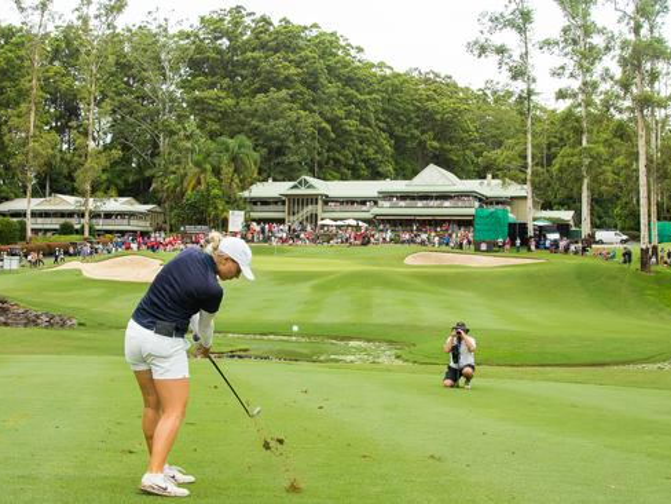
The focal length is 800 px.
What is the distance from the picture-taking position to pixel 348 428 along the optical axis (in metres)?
9.92

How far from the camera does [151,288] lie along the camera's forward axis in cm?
709

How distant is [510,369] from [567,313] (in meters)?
16.7

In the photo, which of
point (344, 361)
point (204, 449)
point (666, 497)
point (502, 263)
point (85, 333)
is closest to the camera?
point (666, 497)

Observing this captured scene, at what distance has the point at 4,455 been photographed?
745 centimetres

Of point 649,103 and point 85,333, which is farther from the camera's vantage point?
point 649,103

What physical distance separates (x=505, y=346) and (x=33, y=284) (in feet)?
102

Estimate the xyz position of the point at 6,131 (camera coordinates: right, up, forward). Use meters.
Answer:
(-31.47, 11.50, 75.07)

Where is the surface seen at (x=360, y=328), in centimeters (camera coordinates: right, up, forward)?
(98, -296, 3097)

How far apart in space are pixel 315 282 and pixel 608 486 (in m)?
36.5

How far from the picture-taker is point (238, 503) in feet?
20.6

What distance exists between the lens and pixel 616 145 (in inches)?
2516

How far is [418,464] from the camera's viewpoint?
26.0ft

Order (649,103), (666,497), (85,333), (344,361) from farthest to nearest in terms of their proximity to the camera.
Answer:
(649,103), (85,333), (344,361), (666,497)

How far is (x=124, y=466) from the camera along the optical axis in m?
7.48

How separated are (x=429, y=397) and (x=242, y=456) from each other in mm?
6322

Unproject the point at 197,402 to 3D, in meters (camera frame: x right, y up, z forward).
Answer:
(-2.04, -2.23, 11.72)

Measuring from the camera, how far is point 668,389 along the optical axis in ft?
59.3

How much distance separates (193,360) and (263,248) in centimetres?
5386

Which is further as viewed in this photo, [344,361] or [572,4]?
[572,4]

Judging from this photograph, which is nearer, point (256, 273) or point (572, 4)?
point (256, 273)

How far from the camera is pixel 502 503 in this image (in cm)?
657

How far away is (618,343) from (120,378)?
18.3m
